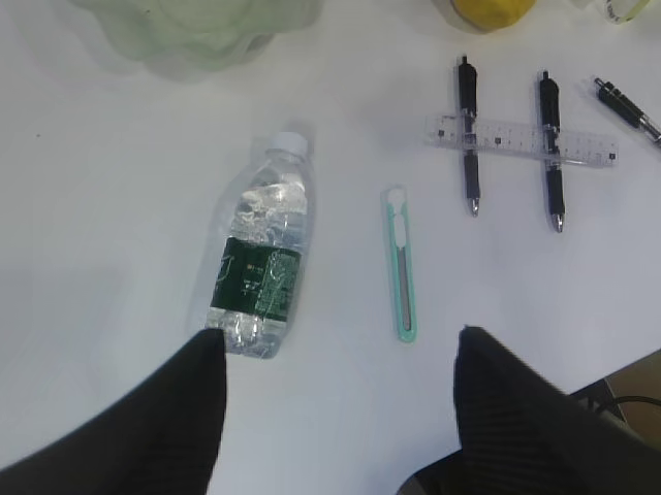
From the wrist camera view, how far is the bottle near <266, 241> from the fingertips? 264 mm
Please report the left/right offset of the ruler near <506, 138> from the gripper. right 149 mm
How far forward, along the gripper's axis, is the ruler near <506, 138> from the tips of the jaws? 346 mm
